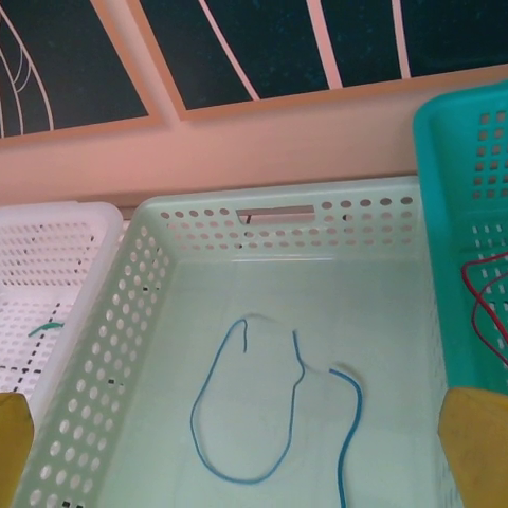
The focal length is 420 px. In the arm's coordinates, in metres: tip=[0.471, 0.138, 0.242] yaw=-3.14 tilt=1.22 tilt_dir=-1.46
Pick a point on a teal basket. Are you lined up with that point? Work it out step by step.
Teal basket: at (490, 142)
Where the gripper would land if it went straight down: below the image
Error right in the image ≈ 0.168 m
Error up in the image ≈ 0.245 m
Image right, in the arm's axes = (cos(yaw), sin(yaw)) = (cos(-3.14), sin(-3.14)) = (-1.000, -0.002)
Image up, in the arm's axes = (-sin(yaw), cos(yaw)) = (0.002, -1.000)
Move = error right · image right + error up · image up = 0.168 · (-1.000, -0.002) + 0.245 · (0.002, -1.000) = (-0.168, -0.245) m
New position = tip + move = (0.471, 0.138) + (-0.168, -0.245) = (0.303, -0.107) m
Length of the move = √((-0.168)² + (-0.245)²) = 0.297 m
Lined up (within 0.02 m)? 0.297 ≥ 0.02, so no
